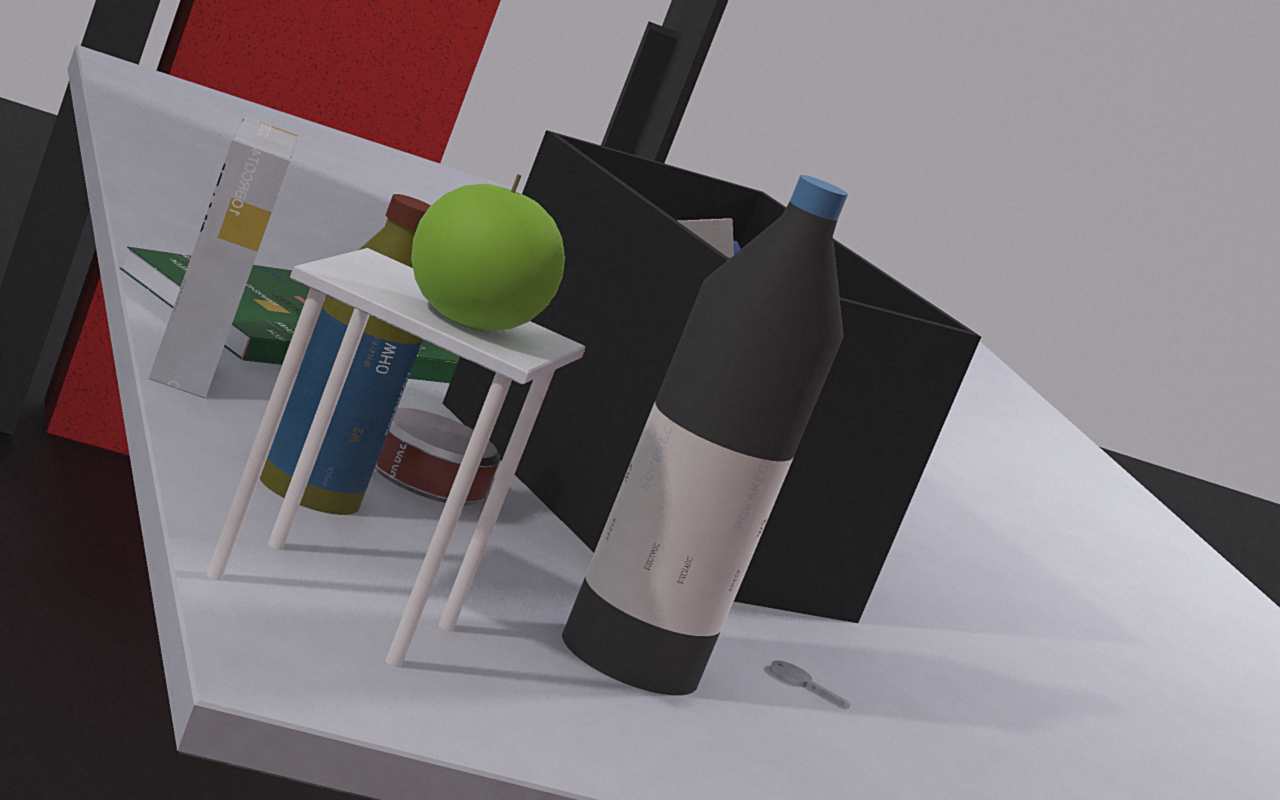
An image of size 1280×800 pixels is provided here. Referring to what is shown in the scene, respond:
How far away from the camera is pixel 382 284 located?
1458 mm

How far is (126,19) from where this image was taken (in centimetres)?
385.7

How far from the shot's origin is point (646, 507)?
1545 mm

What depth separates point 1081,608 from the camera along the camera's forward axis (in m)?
2.117

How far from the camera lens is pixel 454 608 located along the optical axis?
152.9cm

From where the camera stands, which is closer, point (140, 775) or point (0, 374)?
point (140, 775)

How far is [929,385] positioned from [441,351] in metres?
0.431

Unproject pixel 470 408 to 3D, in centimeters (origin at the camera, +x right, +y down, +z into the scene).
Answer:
(-12.4, 0.6, 194.4)

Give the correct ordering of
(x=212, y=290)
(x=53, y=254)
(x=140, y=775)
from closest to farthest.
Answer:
1. (x=212, y=290)
2. (x=140, y=775)
3. (x=53, y=254)

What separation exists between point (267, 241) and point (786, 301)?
841 millimetres

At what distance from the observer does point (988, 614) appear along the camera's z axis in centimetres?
199.8

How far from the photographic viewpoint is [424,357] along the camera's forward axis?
2011mm

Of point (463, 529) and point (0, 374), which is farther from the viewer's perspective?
point (0, 374)

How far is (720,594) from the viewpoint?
156.1 centimetres

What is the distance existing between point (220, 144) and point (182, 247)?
0.435 m

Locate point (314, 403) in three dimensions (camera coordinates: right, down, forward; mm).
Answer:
(-200, 2, 1630)

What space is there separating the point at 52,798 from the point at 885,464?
4.885ft
